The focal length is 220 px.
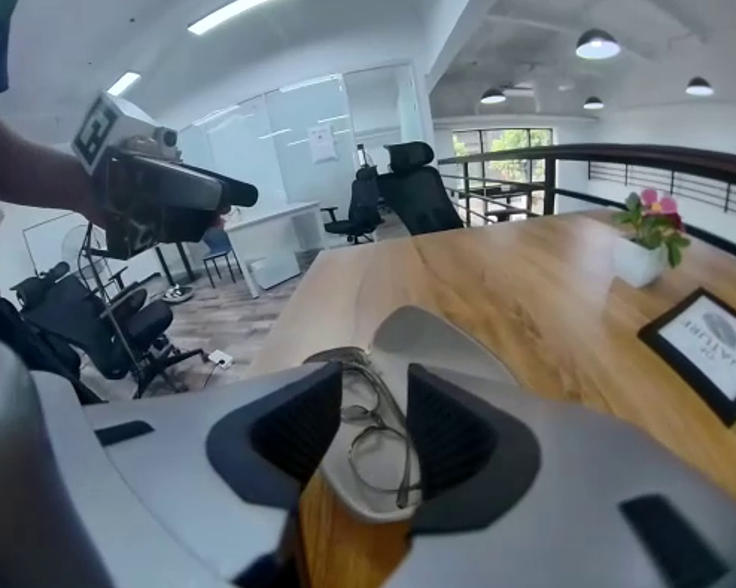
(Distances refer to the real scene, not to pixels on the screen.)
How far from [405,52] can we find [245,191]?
342.5 cm

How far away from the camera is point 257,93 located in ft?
7.194

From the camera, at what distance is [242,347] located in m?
1.583

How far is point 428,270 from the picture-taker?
1.368 feet

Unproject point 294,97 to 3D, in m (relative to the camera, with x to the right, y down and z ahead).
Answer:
(-1.037, -2.612, 2.279)

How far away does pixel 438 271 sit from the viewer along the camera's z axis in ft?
1.320

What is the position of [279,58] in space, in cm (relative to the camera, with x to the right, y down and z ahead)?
(-123.8, -306.7, 192.2)

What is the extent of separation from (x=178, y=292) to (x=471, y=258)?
3555mm

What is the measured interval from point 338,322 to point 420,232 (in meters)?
0.973

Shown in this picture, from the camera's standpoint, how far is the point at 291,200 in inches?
118.07

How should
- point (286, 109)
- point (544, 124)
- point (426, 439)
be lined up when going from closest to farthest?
point (426, 439)
point (286, 109)
point (544, 124)

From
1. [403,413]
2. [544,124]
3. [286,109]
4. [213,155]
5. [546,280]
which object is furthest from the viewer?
[544,124]

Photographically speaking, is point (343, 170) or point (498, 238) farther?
point (343, 170)

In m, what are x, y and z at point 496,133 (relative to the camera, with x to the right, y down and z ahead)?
(3.056, -3.694, 4.003)

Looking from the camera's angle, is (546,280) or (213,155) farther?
(213,155)

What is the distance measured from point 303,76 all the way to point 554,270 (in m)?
3.514

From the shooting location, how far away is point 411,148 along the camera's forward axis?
44.40 inches

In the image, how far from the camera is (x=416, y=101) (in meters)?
2.257

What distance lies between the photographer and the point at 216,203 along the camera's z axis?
5.93 inches

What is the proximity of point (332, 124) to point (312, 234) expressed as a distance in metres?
1.587

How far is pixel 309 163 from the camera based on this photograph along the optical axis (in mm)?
2737

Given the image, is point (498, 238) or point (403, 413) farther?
point (498, 238)

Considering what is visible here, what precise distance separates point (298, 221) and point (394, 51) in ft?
8.820
